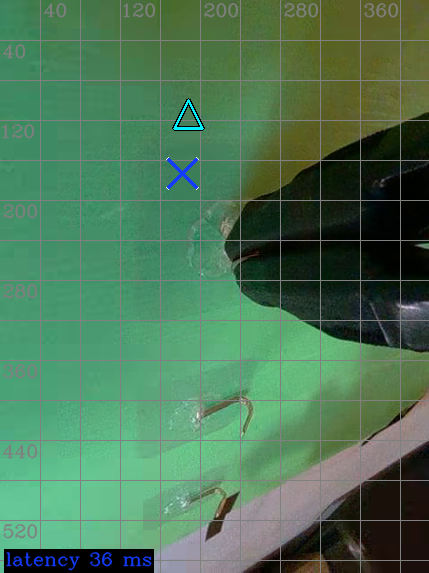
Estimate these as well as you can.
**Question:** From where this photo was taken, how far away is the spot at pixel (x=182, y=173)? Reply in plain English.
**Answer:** Looks like 8.7 cm.

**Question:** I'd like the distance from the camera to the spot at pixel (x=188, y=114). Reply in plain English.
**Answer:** Roughly 7.9 cm.

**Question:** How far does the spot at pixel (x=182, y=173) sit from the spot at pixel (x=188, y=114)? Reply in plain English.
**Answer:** I get 1.3 cm.

